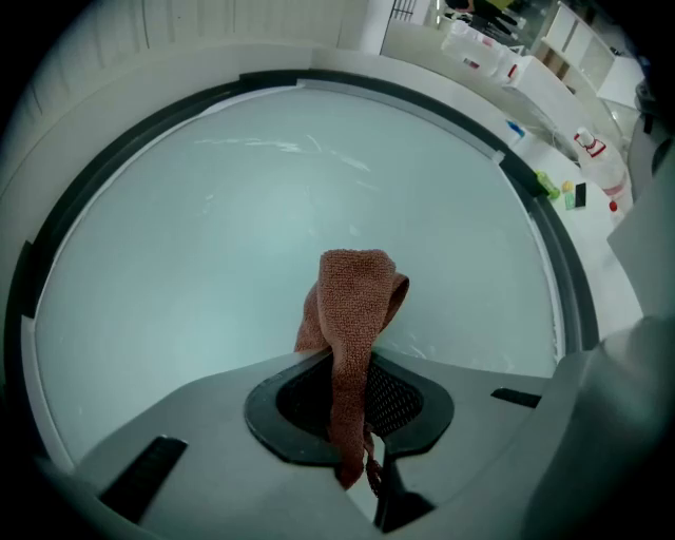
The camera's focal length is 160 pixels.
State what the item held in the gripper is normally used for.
It is normally used for wiping or drying things.
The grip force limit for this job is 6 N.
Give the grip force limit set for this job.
6 N
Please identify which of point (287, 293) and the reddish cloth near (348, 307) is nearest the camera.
The reddish cloth near (348, 307).
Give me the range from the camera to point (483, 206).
263 millimetres.
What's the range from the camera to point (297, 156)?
223 millimetres.
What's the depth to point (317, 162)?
221 millimetres.
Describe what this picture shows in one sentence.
A fisheye view shows a gripper holding a reddish-brown cloth over a pale, smooth surface with a dark curved rim, with bottles and other items at the upper right.
